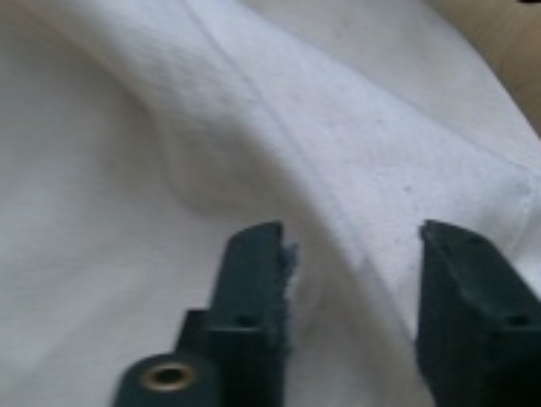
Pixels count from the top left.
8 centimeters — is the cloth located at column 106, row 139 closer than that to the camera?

No

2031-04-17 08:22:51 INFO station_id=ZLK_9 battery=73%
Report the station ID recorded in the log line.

The station ID is ZLK_9.

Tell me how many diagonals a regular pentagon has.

A regular pentagon has five diagonals.

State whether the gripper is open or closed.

The gripper is open, with a gap between its two dark jaws.

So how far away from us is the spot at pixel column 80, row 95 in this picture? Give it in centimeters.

18 centimeters

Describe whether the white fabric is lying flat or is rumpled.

The white fabric is rumpled, with raised folds running across it.

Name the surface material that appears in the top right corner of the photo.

It looks like a light brown wooden surface.

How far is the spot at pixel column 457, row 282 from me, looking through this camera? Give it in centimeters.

9 centimeters

